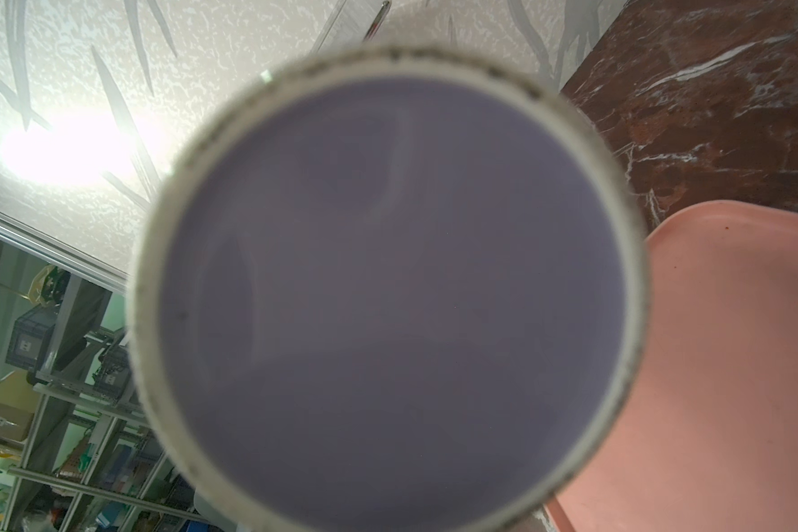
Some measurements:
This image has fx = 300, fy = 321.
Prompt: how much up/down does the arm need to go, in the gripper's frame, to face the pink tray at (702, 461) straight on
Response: Nudge it 11.0 centimeters down.

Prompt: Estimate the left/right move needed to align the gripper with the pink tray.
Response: Maybe 22.1 centimeters right.

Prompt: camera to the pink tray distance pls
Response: 19.9 centimeters, roughly.

